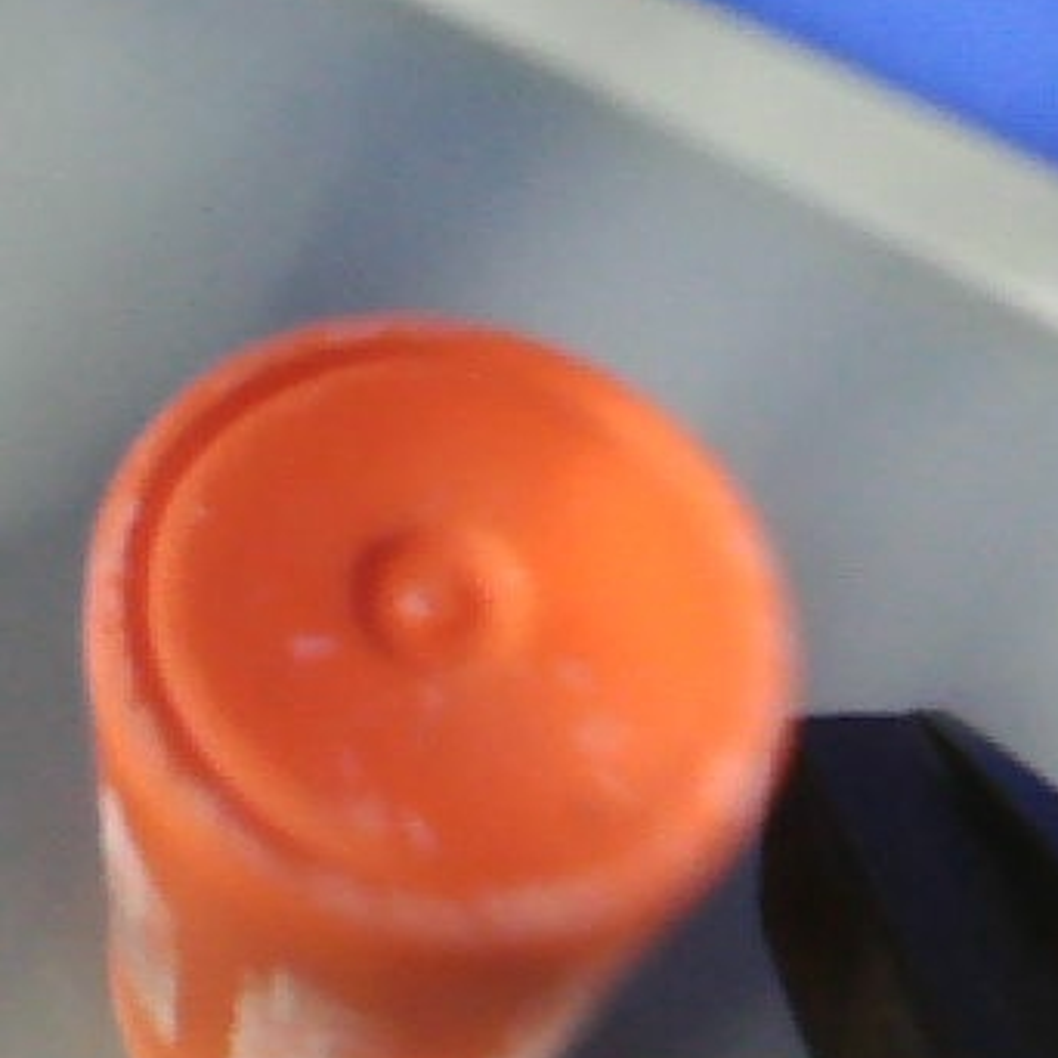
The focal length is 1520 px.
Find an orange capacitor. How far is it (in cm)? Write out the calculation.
Position in the image: (437, 623)
Endpoints: (101, 776), (783, 722)
Size in pixels = √((783 − 101)² + (776 − 722)²) = 684 px
Physical size ≈ 4.5 cm
Depth = focal length × physical size / size in pixels = 1520 × 4.5 / 684 = 10.0 cm
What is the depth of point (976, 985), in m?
0.08
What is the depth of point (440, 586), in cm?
10.5
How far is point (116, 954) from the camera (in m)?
0.15
